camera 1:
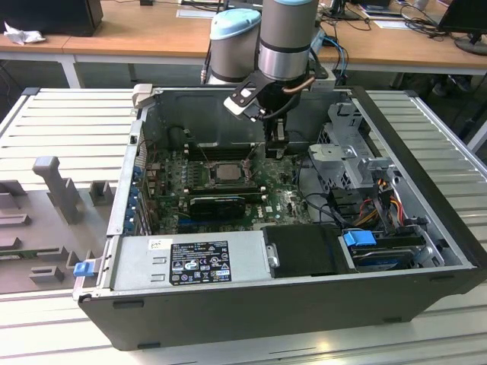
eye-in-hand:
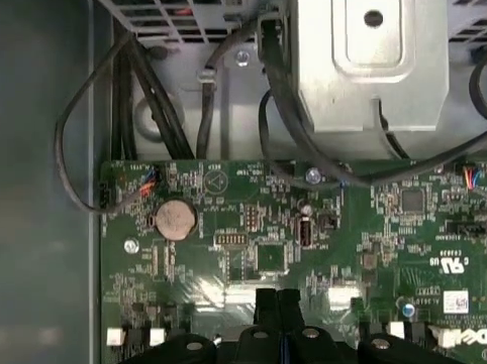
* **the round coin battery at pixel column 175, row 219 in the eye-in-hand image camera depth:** 20.1 cm
